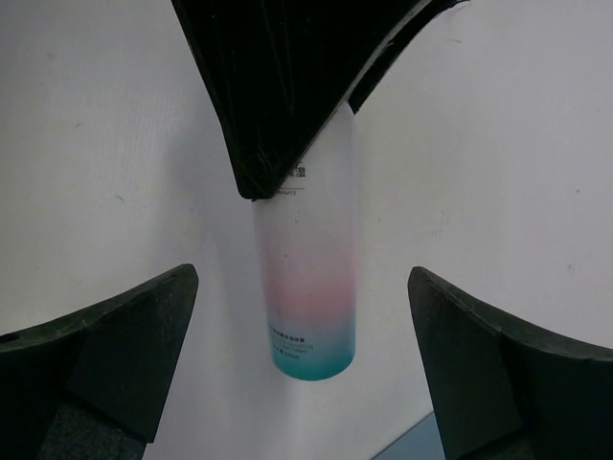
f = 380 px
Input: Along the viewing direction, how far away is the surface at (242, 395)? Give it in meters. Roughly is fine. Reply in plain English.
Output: The distance from the camera to the surface at (242, 395) is 0.30 m.
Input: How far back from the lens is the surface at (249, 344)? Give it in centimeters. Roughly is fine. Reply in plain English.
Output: The distance from the camera to the surface at (249, 344) is 30 cm.
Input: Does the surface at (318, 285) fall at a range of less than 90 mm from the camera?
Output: Nope
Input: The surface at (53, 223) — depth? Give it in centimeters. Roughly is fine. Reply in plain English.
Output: In camera coordinates, the surface at (53, 223) has a depth of 26 cm.
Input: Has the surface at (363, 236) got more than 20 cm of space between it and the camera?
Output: Yep
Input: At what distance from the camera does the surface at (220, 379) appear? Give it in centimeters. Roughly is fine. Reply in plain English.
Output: The distance between the lens and the surface at (220, 379) is 30 cm.
